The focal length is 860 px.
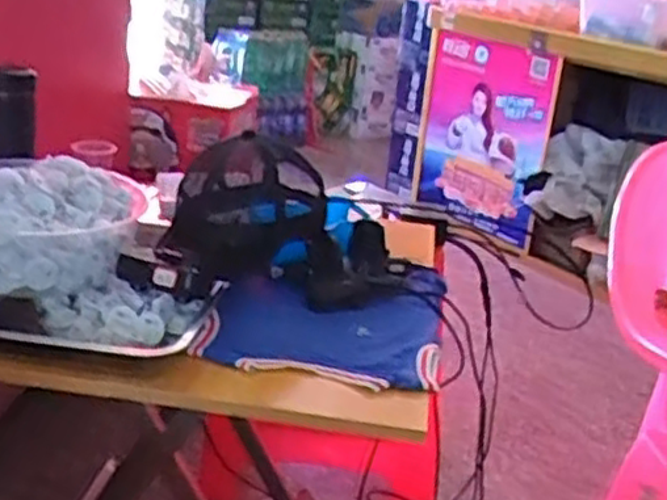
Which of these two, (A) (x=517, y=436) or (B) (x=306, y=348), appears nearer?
(B) (x=306, y=348)

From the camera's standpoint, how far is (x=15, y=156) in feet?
3.690

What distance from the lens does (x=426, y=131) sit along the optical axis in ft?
9.502

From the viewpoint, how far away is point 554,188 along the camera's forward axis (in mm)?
2407

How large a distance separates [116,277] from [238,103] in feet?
3.187

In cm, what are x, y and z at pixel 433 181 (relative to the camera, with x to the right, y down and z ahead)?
(34.7, -23.6, 296.4)

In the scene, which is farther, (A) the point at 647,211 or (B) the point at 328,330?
(A) the point at 647,211

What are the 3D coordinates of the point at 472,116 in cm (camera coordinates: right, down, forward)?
(42.7, -41.2, 264.4)

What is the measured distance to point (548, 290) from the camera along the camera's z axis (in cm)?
245.1

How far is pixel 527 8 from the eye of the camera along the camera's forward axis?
2.596 meters

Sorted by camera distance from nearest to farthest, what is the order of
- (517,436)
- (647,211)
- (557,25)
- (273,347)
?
(273,347) → (647,211) → (517,436) → (557,25)

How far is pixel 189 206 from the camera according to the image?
3.438 feet

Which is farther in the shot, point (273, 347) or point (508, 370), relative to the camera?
point (508, 370)

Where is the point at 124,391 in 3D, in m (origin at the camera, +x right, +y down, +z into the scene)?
(-0.211, 0.143, 0.868)

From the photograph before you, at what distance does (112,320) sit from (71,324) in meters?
0.046

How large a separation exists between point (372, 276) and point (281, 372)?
221mm

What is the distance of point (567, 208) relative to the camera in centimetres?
238.1

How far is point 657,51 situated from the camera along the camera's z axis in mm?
2183

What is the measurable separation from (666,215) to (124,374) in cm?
81.9

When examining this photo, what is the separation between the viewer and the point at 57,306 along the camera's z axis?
38.63 inches

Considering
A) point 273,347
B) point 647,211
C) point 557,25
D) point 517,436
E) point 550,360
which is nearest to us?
point 273,347

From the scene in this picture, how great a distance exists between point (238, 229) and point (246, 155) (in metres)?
0.125

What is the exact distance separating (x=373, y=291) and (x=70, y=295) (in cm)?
36.2
